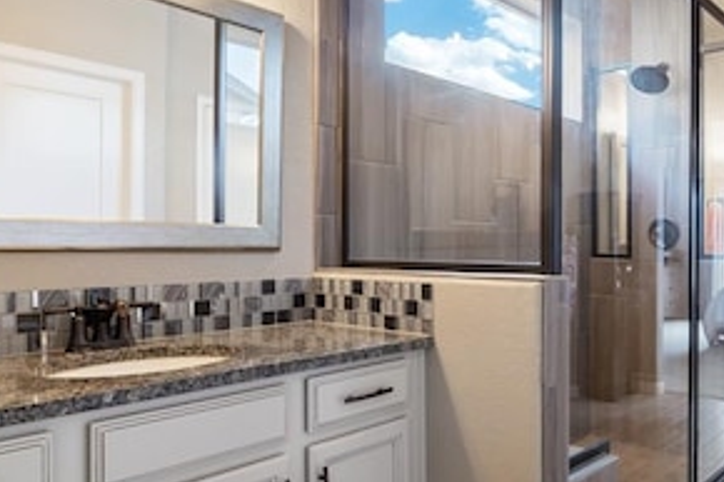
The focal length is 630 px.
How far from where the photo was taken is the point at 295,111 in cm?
215

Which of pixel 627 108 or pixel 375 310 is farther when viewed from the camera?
pixel 627 108

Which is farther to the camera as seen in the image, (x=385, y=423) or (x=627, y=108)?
(x=627, y=108)

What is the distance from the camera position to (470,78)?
97.4 inches

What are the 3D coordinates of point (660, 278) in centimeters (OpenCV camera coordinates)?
(139, 17, 269)

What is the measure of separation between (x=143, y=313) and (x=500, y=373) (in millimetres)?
958

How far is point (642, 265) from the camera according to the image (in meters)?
2.77

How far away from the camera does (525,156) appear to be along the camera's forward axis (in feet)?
6.28

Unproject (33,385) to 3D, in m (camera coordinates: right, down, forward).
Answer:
(-0.57, 0.26, 1.30)

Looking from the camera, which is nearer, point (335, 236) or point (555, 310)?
point (555, 310)

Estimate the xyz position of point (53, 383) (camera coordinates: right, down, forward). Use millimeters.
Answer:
(-550, 265, 1315)

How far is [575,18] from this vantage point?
6.73 feet

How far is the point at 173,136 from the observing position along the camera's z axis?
1.91 meters

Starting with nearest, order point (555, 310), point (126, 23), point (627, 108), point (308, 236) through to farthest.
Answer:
point (555, 310), point (126, 23), point (308, 236), point (627, 108)

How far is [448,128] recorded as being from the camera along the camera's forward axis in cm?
246

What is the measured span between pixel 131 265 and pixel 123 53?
0.57 metres

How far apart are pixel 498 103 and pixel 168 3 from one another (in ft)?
3.69

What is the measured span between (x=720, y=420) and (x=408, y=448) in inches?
72.5

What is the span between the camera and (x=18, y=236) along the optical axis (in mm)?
1650

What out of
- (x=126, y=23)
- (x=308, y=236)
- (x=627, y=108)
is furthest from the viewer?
(x=627, y=108)

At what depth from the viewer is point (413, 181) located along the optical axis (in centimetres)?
231

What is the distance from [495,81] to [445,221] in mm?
590

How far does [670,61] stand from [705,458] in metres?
1.76
